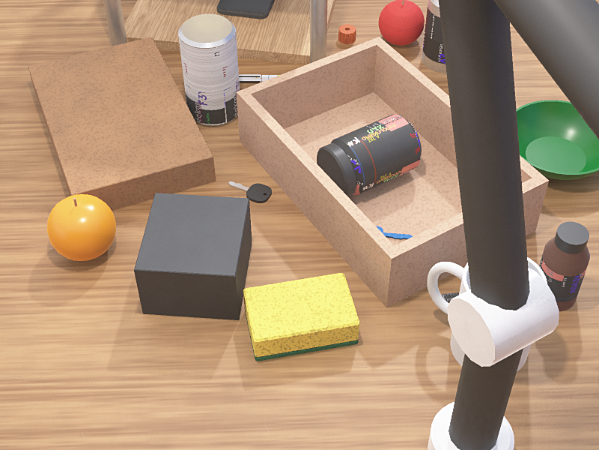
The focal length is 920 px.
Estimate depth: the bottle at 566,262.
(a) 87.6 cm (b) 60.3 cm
a
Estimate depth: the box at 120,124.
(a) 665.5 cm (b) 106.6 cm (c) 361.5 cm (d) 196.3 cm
b
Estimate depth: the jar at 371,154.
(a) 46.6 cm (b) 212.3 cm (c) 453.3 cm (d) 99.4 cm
d
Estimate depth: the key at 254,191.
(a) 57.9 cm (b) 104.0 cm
b
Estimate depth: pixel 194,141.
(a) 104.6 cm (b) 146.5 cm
a
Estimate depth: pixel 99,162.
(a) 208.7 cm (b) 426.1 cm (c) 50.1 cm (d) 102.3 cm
d
